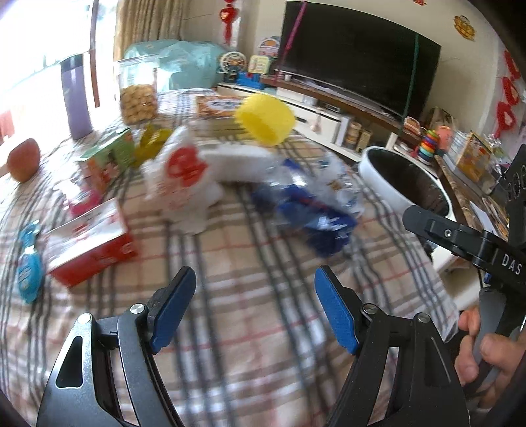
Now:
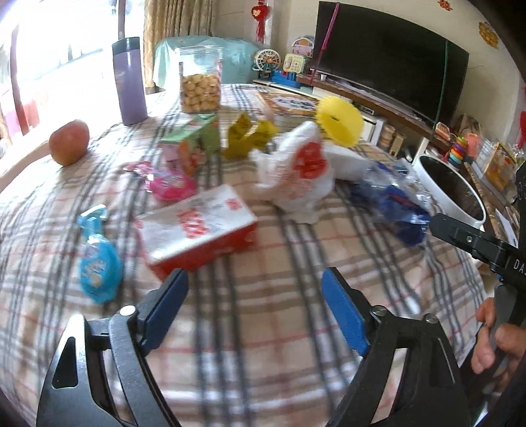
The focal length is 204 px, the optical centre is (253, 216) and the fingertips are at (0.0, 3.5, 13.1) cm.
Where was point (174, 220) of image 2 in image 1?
[71, 234]
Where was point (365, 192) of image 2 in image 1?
[264, 195]
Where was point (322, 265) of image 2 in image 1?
[200, 278]
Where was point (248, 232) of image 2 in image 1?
[124, 244]
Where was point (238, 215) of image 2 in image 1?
[112, 229]
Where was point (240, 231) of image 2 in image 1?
[114, 244]
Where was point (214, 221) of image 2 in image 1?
[95, 234]
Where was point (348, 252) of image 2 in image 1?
[235, 264]
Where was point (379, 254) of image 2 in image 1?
[280, 266]
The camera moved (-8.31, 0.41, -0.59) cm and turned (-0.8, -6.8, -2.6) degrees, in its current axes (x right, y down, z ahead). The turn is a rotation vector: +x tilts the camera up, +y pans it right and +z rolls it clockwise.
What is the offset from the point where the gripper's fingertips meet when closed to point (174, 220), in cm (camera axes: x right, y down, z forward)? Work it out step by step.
Match in image 1: (71, 234)
Lens distortion: too large to triangulate
Depth by eye ≈ 14.4 cm
Right of the camera ≈ -5.9 cm
Down from the camera ≈ 0.3 cm
Offset = (right, down, depth) - fingertips = (-5.9, 0.3, 14.4) - (0.0, 3.5, 13.1) = (-5.9, -3.2, 1.3) cm
Between the fingers? no
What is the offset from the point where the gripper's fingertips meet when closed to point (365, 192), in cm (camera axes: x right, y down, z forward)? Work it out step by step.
Match in image 1: (264, 195)
Lens distortion: too large to triangulate
Depth by eye ≈ 18.7 cm
Right of the camera ≈ 11.6 cm
Down from the camera ≈ -2.5 cm
Offset = (right, down, depth) - fingertips = (11.6, -2.5, 18.7) - (0.0, 3.5, 13.1) = (11.6, -6.0, 5.6) cm
Between the fingers? no
